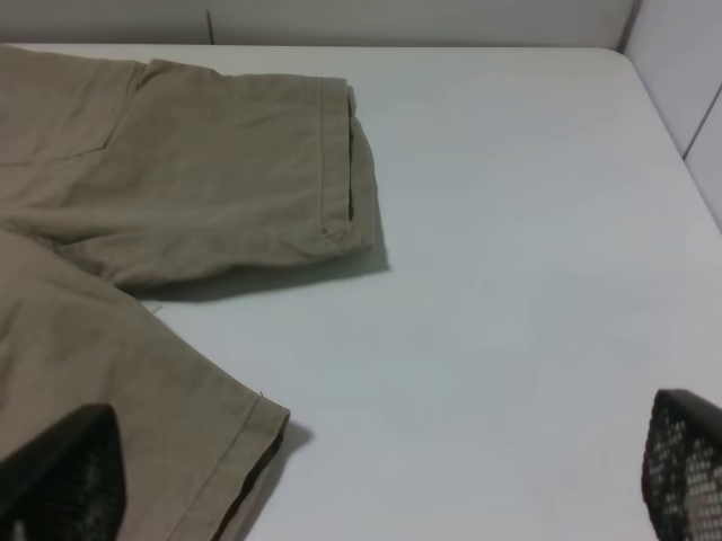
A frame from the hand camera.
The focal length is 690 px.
(1) The spot at (443, 201) is it farther from camera than the spot at (342, 344)? (Y/N)
Solution: Y
(2) If I drew a straight line from the spot at (545, 116) to the side wall @ (677, 90), how long would it be in metres? Just the number.
Solution: 0.12
(3) Nearer to camera: the spot at (642, 104), or the legs @ (226, 169)?
Solution: legs @ (226, 169)
(4) Please tell me the depth of the side wall @ (677, 90) as seen from the camera. (in metres) Just the number.
Solution: 0.62
(5) What's the distance between the spot at (604, 74) and the legs @ (226, 169) in metres? Just the number.
Solution: 0.39
(6) Give an estimate of the distance between the spot at (642, 306) and the spot at (675, 142). (in metres) Just the number.
Solution: 0.21
(7) Report the depth value at the spot at (675, 142). (in metres) Just the number.
Solution: 0.63
(8) Distance of the spot at (642, 306) from the lens in metres? Just the number.
Solution: 0.49
